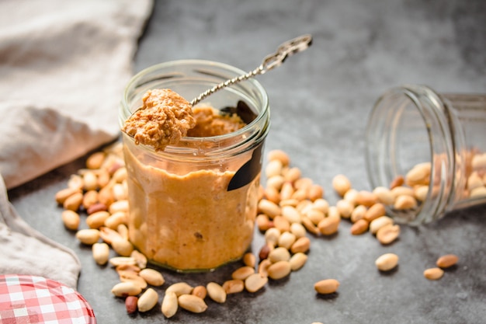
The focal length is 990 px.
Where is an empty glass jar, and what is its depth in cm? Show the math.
Pixel: (429, 150)
Endpoints: (403, 86), (453, 209)
Apparent size = sqrt((453 - 403)^2 + (209 - 86)^2) = 133 px
True size ≈ 7.7 cm
Depth = focal length * true size / apparent size = 990 * 7.7 / 133 = 57.3 cm
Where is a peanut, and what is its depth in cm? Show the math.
Pixel: (126, 289)
Endpoints: (111, 290), (141, 289)
Apparent size = sqrt((141 - 111)^2 + (290 - 289)^2) = 30 px
True size ≈ 1.6 cm
Depth = focal length * true size / apparent size = 990 * 1.6 / 30 = 52.8 cm
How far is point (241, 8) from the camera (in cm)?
76.1
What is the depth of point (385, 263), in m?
0.536
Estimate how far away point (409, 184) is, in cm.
59.8
